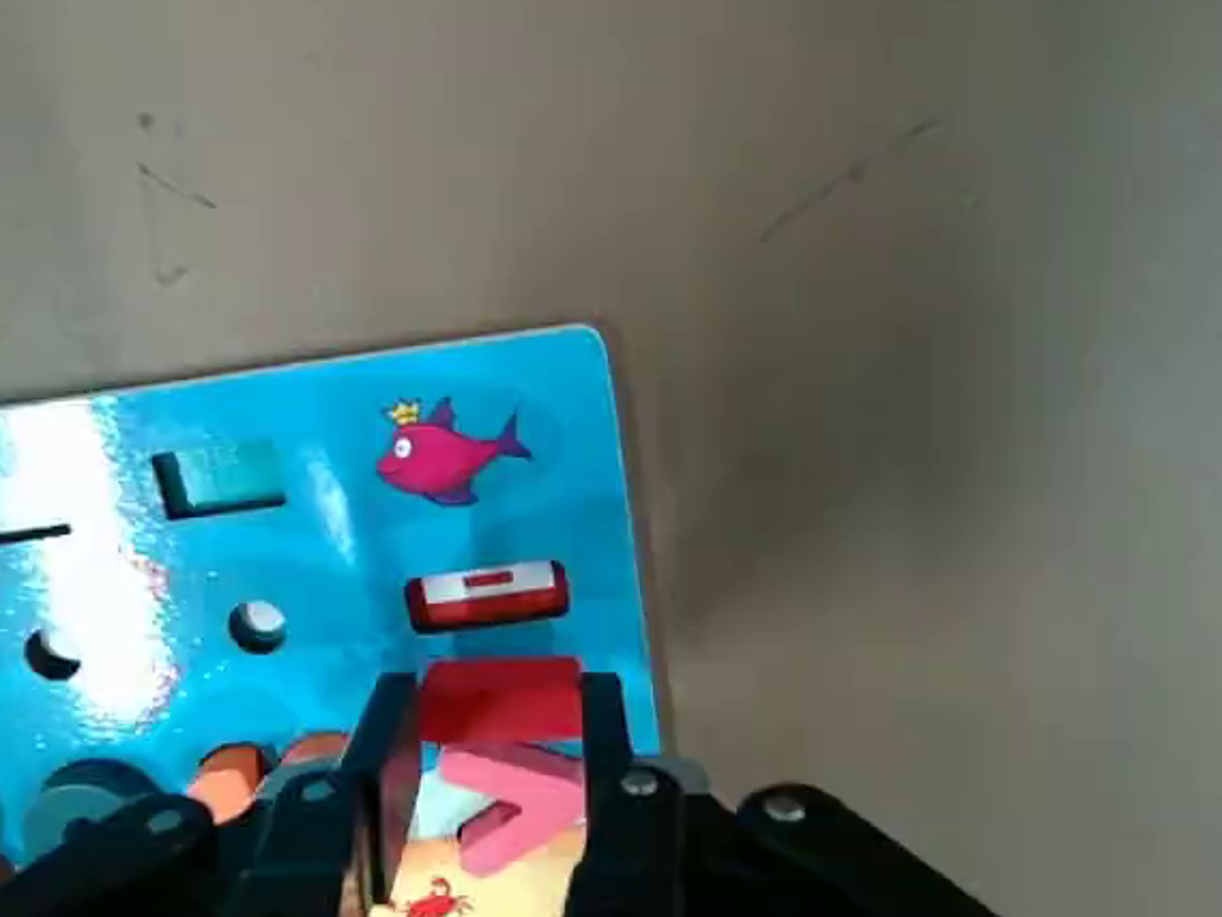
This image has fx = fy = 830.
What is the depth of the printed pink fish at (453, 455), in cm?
16.4
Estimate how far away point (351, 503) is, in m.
0.168
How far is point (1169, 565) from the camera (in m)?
0.177
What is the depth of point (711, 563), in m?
0.176
